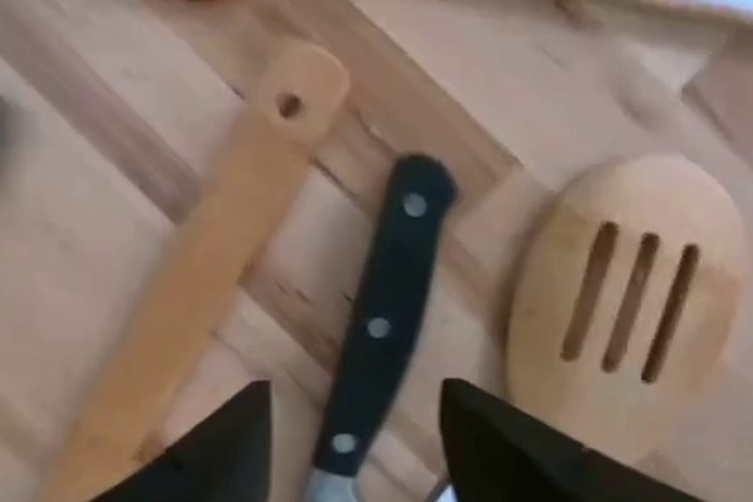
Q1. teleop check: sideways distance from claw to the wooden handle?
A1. Left 41 mm.

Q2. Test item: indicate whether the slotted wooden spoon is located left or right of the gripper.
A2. Right.

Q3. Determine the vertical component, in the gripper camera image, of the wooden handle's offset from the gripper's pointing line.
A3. Up 9 mm.

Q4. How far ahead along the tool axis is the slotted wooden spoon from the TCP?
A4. About 55 mm.

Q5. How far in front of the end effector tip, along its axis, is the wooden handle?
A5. About 73 mm.

